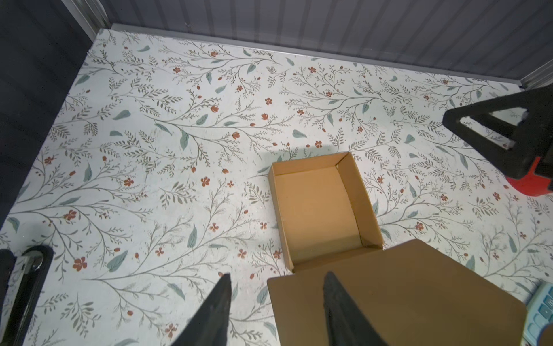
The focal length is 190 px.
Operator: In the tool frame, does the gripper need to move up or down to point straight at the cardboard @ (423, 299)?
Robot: Down.
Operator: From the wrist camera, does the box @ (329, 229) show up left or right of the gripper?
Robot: Right.
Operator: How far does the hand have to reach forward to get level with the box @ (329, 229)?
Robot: 8 inches.
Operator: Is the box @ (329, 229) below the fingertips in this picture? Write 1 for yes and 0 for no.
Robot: 0.
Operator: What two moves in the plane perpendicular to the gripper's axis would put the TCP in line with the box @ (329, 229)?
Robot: Right: 4 inches; down: 6 inches.
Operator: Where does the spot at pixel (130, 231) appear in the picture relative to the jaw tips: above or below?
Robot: Above.
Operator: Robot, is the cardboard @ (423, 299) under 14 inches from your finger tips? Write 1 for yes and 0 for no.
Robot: 1
